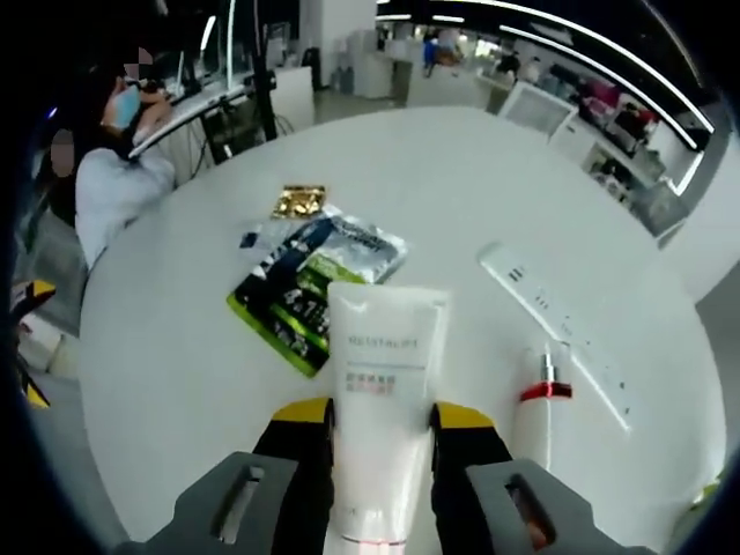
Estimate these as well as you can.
Question: Estimate the depth separation of pixel [399, 192] relative to the white soft plastic tube located at [382, 393].
Answer: 20.0 cm.

Question: Depth estimate for pixel [376, 102], please.
Answer: 268.1 cm.

Question: If I'm looking through this camera, how far away is pixel [531, 376]?
Answer: 18.0 cm.

Question: Does pixel [414, 356] appear closer to the camera than pixel [541, 242] in this picture? (Y/N)
Answer: Y.

Question: Given pixel [281, 359] and pixel [420, 428], return the one farther from the camera.
Answer: Pixel [281, 359].

